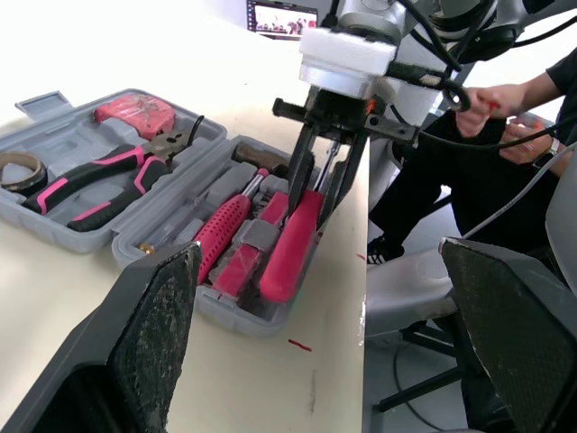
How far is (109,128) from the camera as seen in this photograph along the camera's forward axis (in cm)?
30.4

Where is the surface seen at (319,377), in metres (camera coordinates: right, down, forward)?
(0.018, 0.094, 0.208)

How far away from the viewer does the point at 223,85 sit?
478 mm

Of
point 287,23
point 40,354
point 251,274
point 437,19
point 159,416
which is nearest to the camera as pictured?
point 159,416

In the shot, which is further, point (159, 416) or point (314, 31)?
point (314, 31)

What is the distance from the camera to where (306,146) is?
25.8 cm

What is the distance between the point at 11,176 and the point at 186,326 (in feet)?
0.74

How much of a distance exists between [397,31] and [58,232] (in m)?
0.24

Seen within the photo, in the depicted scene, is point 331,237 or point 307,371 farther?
point 331,237

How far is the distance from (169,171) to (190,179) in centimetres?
2.2

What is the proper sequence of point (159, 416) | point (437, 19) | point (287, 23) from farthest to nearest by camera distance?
point (287, 23) > point (437, 19) > point (159, 416)

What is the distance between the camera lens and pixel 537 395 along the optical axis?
0.07 m

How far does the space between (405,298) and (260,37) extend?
1.906 feet

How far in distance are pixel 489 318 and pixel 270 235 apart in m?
0.19

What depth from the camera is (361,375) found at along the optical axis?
0.22 meters

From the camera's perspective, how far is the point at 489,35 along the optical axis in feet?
1.00

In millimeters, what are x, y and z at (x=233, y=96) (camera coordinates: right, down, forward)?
(-73, -158, 460)

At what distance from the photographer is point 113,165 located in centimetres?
26.8

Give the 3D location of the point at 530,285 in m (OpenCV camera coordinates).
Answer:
(0.047, 0.013, 0.068)

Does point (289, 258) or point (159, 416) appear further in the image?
point (289, 258)

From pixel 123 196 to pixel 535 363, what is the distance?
0.812 ft

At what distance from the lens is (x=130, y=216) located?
0.23 m

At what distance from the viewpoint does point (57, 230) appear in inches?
8.36
